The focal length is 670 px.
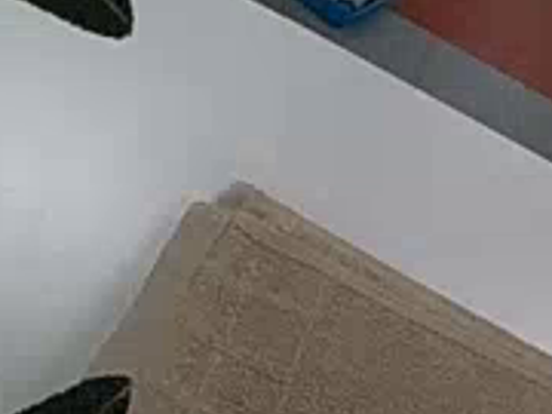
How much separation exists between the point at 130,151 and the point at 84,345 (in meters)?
0.100

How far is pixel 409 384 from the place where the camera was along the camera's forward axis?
291 mm

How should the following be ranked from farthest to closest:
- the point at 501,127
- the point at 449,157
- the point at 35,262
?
the point at 501,127
the point at 449,157
the point at 35,262

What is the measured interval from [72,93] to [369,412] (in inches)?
8.09

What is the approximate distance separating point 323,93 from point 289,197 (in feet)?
0.289

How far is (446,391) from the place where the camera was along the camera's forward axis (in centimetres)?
29.5

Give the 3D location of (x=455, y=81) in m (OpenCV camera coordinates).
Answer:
(0.542, -0.380, 1.945)

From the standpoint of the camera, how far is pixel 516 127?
1906 millimetres

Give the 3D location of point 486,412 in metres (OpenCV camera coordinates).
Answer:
(0.097, 0.095, 0.294)

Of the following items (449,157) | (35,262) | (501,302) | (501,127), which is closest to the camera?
(35,262)

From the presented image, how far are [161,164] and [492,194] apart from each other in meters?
0.196

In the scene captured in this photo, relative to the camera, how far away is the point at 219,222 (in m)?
0.311

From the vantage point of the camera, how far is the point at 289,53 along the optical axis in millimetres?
413

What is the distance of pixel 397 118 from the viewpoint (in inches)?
16.06

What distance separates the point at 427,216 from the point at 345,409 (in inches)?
5.14

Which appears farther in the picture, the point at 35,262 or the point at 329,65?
the point at 329,65

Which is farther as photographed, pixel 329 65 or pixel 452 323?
pixel 329 65

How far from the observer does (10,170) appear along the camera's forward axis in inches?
12.00

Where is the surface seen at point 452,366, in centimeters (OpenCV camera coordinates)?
(8.3, 7.5, 30.4)

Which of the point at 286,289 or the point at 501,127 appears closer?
the point at 286,289

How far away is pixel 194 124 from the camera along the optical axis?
1.156 feet

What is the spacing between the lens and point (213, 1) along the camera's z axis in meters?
0.419

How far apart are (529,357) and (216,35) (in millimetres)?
253
